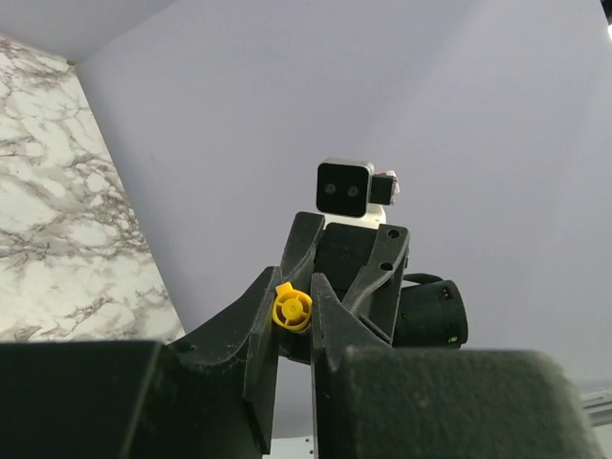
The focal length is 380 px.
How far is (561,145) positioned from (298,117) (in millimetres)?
478

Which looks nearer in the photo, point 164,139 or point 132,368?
point 132,368

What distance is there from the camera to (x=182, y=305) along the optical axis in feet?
2.803

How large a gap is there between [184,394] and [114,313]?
2.376 feet

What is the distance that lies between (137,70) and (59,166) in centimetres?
28.0

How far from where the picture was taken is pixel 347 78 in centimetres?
71.3

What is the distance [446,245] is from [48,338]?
2.242ft

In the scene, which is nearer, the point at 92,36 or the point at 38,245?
the point at 38,245

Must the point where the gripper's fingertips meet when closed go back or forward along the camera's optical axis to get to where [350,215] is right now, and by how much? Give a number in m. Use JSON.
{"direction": "forward", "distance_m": 0.144}

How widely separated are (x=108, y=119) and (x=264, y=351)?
0.904m

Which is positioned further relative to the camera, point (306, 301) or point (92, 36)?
point (92, 36)

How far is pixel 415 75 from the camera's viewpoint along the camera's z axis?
684 millimetres

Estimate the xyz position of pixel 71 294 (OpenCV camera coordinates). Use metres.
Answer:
(-0.389, 0.098, 0.607)

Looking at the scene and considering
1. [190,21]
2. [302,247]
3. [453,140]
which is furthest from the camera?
[190,21]

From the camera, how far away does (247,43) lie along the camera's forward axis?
2.451 feet

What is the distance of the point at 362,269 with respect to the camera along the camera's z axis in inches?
8.65

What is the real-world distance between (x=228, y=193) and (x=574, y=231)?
2.191 feet

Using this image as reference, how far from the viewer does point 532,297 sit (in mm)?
694

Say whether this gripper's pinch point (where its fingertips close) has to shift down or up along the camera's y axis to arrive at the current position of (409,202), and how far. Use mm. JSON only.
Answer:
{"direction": "up", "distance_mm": 80}

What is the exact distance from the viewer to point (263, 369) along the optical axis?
9.3cm

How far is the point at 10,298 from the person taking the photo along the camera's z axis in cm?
51.9

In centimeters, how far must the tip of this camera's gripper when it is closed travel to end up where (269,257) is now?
66.2

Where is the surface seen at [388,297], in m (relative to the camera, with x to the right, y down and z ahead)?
(0.050, 0.040, 0.235)

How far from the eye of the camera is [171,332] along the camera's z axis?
0.795 meters

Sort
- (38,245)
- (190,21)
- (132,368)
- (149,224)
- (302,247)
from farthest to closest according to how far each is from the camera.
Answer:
(149,224), (190,21), (38,245), (302,247), (132,368)

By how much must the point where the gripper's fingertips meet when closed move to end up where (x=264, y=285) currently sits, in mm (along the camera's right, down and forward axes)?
(-8, -2, -27)

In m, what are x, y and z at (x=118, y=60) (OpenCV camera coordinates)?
(-0.419, -0.381, 0.816)
